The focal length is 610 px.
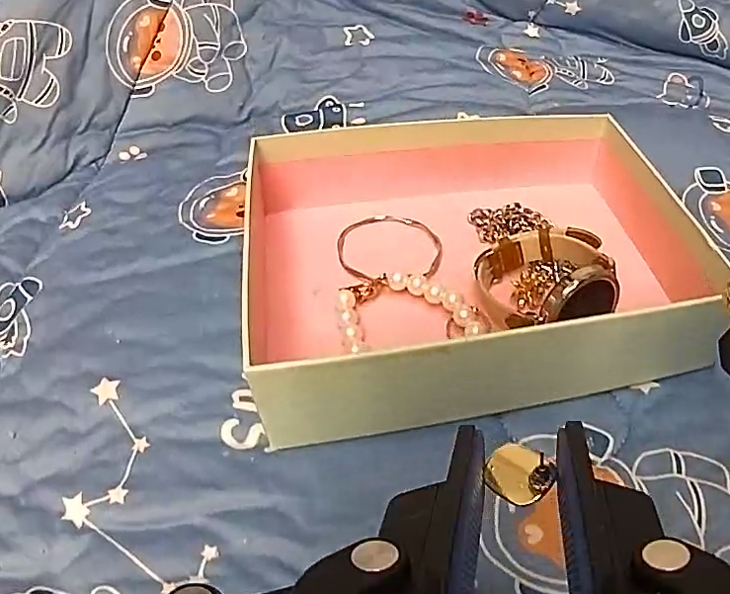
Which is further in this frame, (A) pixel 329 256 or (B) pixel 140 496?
(A) pixel 329 256

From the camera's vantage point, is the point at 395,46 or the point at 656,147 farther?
the point at 395,46

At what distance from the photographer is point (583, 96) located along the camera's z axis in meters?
0.445

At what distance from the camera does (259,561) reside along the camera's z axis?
0.622ft

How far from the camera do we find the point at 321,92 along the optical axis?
1.417ft

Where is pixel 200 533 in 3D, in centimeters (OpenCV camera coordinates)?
(-6.2, 8.1, 19.8)

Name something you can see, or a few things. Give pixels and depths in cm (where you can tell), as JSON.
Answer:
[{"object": "chain", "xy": [507, 217]}, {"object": "pearl bracelet", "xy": [418, 297]}, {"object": "thin hoop bangle", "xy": [388, 247]}, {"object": "watch", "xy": [556, 282], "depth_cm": 25.6}, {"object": "pale box", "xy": [428, 385], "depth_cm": 21.3}]

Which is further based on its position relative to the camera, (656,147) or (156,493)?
(656,147)

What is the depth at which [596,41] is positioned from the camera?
48.6cm

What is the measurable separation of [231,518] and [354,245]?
0.155 metres

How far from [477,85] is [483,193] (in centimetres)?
14.7

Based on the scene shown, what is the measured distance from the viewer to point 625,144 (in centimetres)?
29.4

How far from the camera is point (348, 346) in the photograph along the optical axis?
0.854ft

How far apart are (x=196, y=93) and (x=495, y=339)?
0.305 metres

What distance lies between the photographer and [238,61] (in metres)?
0.416

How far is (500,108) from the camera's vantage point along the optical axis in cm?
43.0

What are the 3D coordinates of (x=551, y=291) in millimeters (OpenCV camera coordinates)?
(76, -2, 239)

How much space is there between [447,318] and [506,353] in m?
0.067
